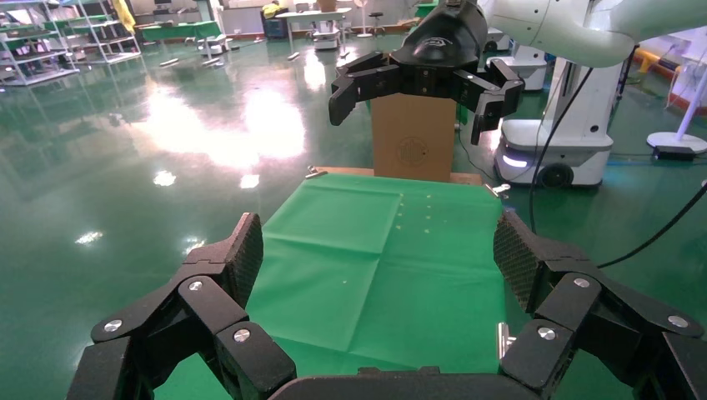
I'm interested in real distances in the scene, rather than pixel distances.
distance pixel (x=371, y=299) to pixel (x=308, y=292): 13.5 centimetres
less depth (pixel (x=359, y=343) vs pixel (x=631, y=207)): pixel (x=359, y=343)
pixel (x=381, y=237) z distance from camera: 91.9 centimetres
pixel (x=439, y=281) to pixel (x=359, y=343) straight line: 23.1 centimetres
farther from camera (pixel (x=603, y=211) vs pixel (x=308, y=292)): pixel (x=603, y=211)
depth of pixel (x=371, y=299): 74.5 centimetres
